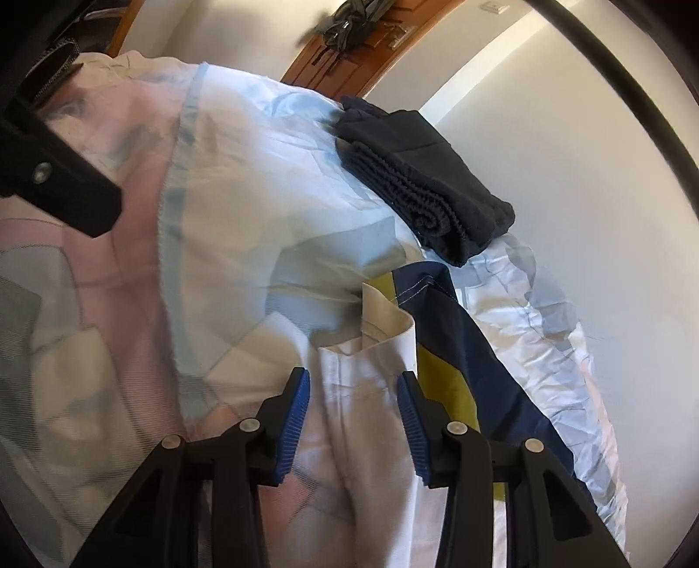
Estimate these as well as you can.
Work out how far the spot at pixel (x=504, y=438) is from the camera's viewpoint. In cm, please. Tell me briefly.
From the viewpoint of this photo, the spot at pixel (x=504, y=438) is 16 centimetres away.
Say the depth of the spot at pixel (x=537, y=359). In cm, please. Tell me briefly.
The camera is separated from the spot at pixel (x=537, y=359) by 26 centimetres.
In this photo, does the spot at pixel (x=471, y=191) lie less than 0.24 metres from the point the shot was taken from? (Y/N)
N
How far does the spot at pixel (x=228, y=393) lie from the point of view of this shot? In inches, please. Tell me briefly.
Measured from the camera, the spot at pixel (x=228, y=393) is 4 inches away.
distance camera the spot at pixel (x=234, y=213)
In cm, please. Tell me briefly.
The range from the camera to the spot at pixel (x=234, y=213) is 15 centimetres.
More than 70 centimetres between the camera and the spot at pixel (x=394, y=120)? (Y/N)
N
